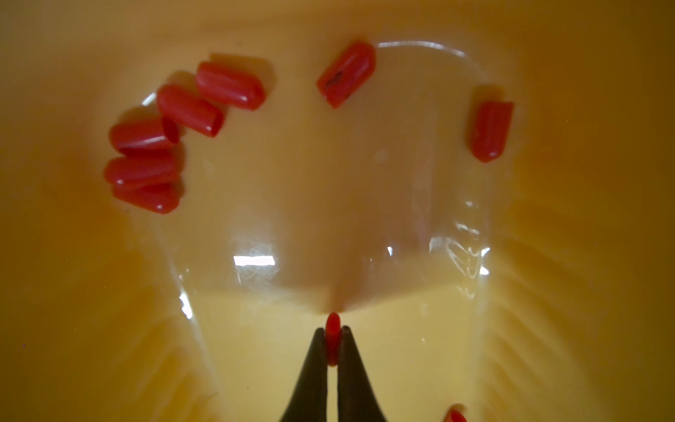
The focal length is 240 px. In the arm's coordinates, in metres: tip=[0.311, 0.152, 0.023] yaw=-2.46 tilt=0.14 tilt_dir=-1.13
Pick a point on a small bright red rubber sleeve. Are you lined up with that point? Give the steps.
Small bright red rubber sleeve: at (181, 106)
Where the gripper would land: (331, 315)
Gap right in the image ≈ -0.046 m
Gap up in the image ≈ 0.082 m
Image right, in the arm's axes = (cos(yaw), sin(yaw)) = (cos(-2.46), sin(-2.46)) = (-0.777, -0.630)
Image up, in the arm's axes = (-sin(yaw), cos(yaw)) = (0.630, -0.777)
Move = gap right · image right + gap up · image up = -0.046 · (-0.777, -0.630) + 0.082 · (0.630, -0.777) = (0.087, -0.035) m
Target = tip + move = (0.311, 0.152) + (0.087, -0.035) = (0.398, 0.117) m
Distance to move = √(0.087² + (-0.035)²) = 0.094 m
Lined up (within 0.02 m)? 0.094 ≥ 0.02, so no
